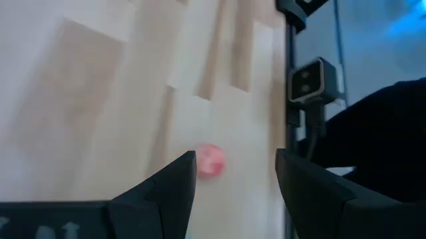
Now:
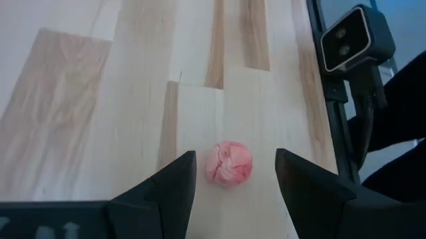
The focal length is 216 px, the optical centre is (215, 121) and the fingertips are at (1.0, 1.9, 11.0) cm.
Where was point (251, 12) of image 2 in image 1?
[242, 41]
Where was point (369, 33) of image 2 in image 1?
[323, 80]
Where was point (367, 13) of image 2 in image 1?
[324, 65]
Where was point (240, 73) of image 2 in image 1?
[226, 89]
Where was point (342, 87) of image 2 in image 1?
[299, 115]
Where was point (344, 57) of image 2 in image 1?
[304, 93]
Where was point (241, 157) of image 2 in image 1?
[218, 156]
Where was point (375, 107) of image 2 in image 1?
[318, 135]
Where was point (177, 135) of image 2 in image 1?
[170, 134]
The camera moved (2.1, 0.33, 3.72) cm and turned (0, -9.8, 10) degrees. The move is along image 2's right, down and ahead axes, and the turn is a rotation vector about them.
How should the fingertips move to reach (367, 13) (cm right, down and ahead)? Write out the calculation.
Same point in image 1: (324, 65)
Lens distortion: small
Corrected for the turn = (324, 65) rotated by (0, 9.8, -10) degrees = (362, 36)
Disparity in y = 36 - 13 = 23 px
Pixels from centre = 36 - 121 = -85 px
Depth = (focal length * move down - pixels from centre * move ahead) / disparity = (216 * 0.33 - (-85) * 3.72) / 23 = (71.28 - (-316.2)) / 23 = 387.48 / 23 = 16.8 cm
Right of the camera: about 12.0 cm
Down from the camera: about -8.5 cm
Offset = (right, down, depth) - fingertips = (12.0, -8.5, 16.8) - (1.0, 1.9, 11.0) = (11.0, -10.4, 5.8) cm
Is that point where the fingertips would close? no
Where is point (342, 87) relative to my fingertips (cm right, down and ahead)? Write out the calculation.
Same point in image 1: (299, 115)
Lens distortion: small
Corrected for the turn = (299, 115) rotated by (0, 9.8, -10) degrees = (342, 95)
Disparity in y = 95 - 87 = 8 px, too small to triangulate
Estimated depth: about 19.2 cm
Right of the camera = (x - centre x) * depth / focal length = (342 - 215) * 19.2 / 216 = 11.3 cm
Down from the camera = (y - centre y) * depth / focal length = (87 - 121) * 19.2 / 216 = -3.0 cm
Offset = (right, down, depth) - fingertips = (11.3, -3.0, 19.2) - (1.0, 1.9, 11.0) = (10.3, -4.9, 8.2) cm
Is that point where the fingertips would close? no
